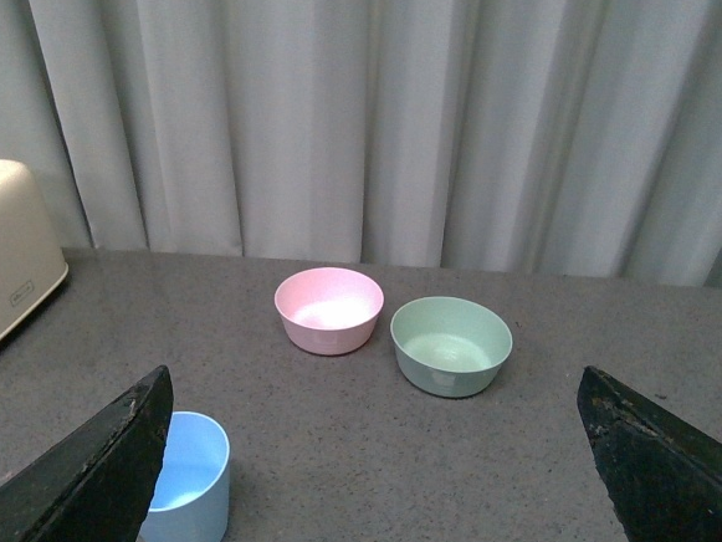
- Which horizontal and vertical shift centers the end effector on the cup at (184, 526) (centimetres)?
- left: 9.6 cm, then down: 22.2 cm
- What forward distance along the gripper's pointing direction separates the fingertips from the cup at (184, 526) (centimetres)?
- 10.8 cm
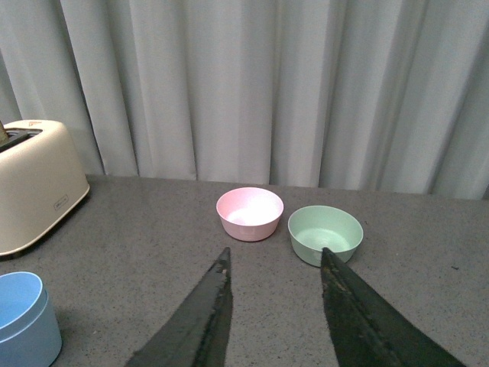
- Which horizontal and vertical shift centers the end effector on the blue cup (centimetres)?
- left: 22.5 cm, then down: 20.6 cm
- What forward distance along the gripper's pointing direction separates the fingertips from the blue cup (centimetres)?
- 11.4 cm
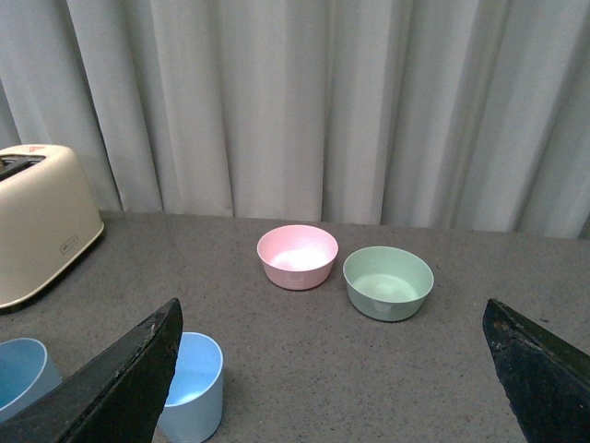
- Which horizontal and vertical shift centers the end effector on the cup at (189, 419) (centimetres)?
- left: 9.7 cm, then down: 22.4 cm
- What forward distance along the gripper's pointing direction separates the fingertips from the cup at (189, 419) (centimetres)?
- 10.7 cm
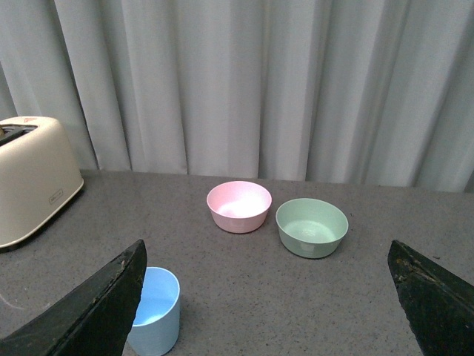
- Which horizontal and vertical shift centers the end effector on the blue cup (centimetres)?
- left: 9.2 cm, then down: 21.3 cm
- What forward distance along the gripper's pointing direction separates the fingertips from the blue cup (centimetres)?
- 10.9 cm
